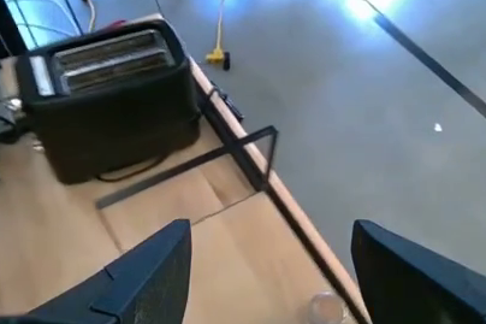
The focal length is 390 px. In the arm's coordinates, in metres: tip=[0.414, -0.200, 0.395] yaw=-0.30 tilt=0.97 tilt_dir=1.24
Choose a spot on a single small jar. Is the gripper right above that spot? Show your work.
Single small jar: at (325, 312)
Spot straight below the gripper: below the picture
Gap right in the picture ≈ 0.099 m
Gap up in the picture ≈ 0.065 m
Picture right, in the arm's axes = (cos(yaw), sin(yaw)) = (cos(-0.30), sin(-0.30)) = (0.955, -0.296)
Picture up, in the arm's axes = (-sin(yaw), cos(yaw)) = (0.296, 0.955)
Move = gap right × picture right + gap up × picture up = 0.099 × (0.955, -0.296) + 0.065 × (0.296, 0.955) = (0.114, 0.033) m
Goal = tip + move = (0.414, -0.200) + (0.114, 0.033) = (0.528, -0.167) m
Length of the move = √(0.114² + 0.033²) = 0.119 m
Lined up (within 0.02 m)? 0.119 ≥ 0.02, so no
